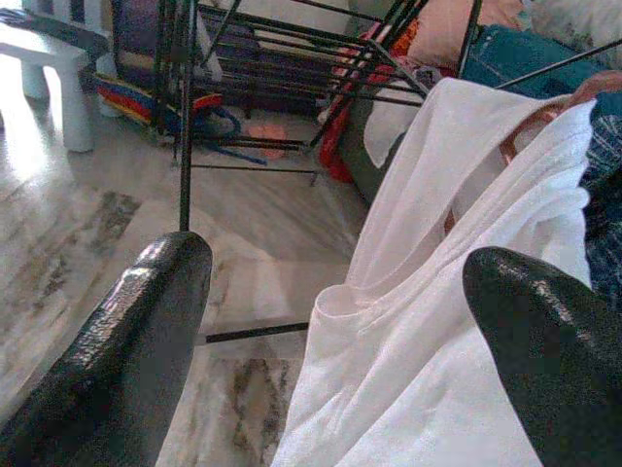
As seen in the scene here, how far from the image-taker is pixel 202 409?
0.74 meters

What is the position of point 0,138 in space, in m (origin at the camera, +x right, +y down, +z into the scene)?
(-0.869, -0.262, 1.091)

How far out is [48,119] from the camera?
120.4 centimetres

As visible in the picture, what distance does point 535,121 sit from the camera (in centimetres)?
20.7

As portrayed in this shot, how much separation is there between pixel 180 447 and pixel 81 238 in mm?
540

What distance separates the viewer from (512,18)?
1120 millimetres

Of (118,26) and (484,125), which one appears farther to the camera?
(118,26)

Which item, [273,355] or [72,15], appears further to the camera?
[72,15]

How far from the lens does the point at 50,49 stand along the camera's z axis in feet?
3.22

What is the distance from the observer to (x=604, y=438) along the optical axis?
6.1 centimetres

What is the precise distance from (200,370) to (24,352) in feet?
1.03

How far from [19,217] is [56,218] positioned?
0.245ft

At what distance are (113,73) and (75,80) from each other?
0.738 feet

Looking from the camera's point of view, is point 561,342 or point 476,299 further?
point 476,299

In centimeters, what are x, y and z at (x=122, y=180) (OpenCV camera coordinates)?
(-53.3, -14.7, 110.2)

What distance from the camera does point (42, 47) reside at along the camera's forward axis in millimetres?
976

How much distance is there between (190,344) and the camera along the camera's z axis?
8.9cm

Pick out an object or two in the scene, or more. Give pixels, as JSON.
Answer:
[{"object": "white garment", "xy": [437, 293]}]
